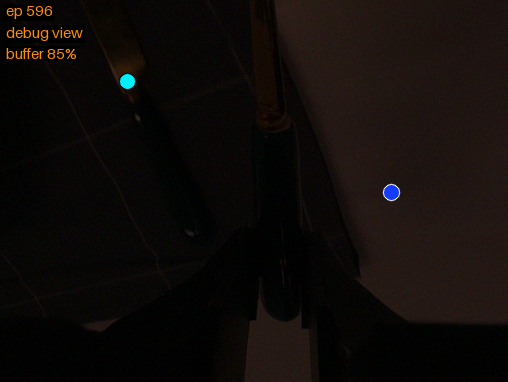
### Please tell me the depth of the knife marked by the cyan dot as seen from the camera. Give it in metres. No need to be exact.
0.22

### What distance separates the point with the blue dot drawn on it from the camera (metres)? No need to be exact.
0.22

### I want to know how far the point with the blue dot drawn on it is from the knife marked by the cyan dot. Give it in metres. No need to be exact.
0.14

